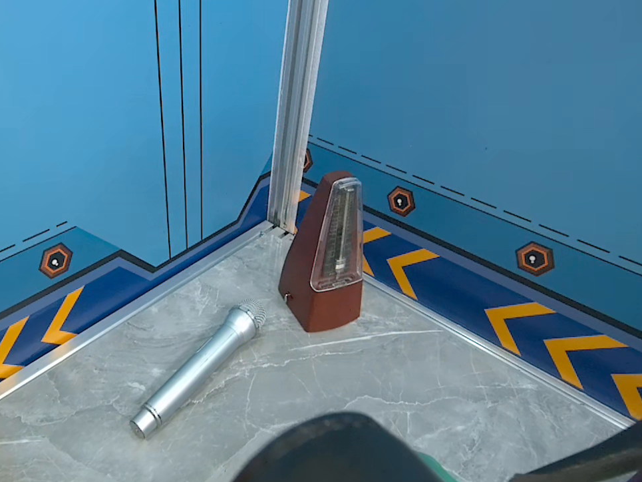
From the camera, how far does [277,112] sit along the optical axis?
80.4cm

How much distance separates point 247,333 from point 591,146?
0.460 m

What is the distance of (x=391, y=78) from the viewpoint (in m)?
0.720

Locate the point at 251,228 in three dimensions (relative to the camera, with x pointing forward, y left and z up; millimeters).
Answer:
(873, 142, 22)

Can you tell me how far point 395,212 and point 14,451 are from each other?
2.098ft

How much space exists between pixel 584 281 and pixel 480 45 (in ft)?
1.039

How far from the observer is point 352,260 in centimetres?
64.2

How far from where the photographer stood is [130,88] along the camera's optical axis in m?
0.528

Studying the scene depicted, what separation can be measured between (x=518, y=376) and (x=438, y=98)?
371mm

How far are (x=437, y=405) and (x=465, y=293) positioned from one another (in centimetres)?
22.9

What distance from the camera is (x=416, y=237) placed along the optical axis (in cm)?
78.9

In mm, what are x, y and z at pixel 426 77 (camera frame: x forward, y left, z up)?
(692, -134, 207)

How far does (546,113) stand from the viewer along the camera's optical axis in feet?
2.083

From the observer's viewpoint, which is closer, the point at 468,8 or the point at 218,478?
the point at 218,478

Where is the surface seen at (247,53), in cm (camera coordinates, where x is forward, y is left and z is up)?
(68.4, 11.7, 25.8)

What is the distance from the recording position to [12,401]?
1.513 feet

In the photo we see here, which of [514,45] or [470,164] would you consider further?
[470,164]

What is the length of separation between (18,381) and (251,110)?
0.514 m

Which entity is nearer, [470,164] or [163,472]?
[163,472]

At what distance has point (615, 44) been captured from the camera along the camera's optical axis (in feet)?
1.906

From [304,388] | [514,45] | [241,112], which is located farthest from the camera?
[241,112]

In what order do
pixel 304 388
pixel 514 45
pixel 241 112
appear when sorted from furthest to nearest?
1. pixel 241 112
2. pixel 514 45
3. pixel 304 388

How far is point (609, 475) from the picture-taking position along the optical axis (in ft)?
0.644
